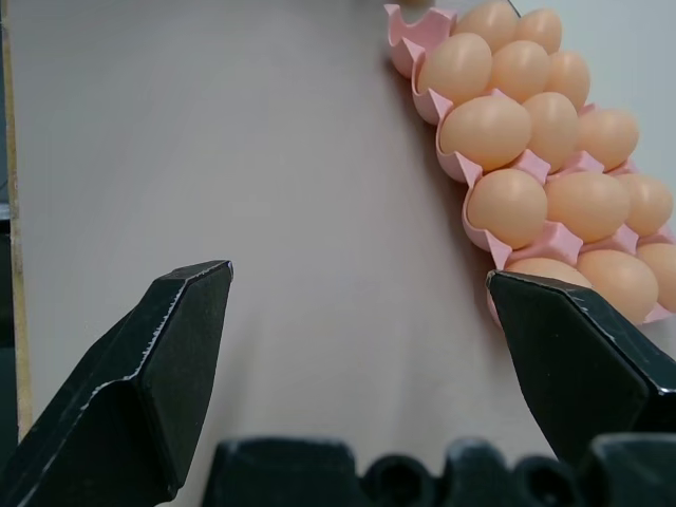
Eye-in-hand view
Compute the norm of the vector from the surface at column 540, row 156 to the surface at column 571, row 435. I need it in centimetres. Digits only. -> 20.1
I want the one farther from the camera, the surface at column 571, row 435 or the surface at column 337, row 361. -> surface at column 337, row 361
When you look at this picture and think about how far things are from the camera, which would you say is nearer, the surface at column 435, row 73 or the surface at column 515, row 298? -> surface at column 515, row 298
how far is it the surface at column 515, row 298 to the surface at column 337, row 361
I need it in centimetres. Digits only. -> 10.1
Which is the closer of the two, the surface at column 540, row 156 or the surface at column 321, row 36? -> surface at column 540, row 156
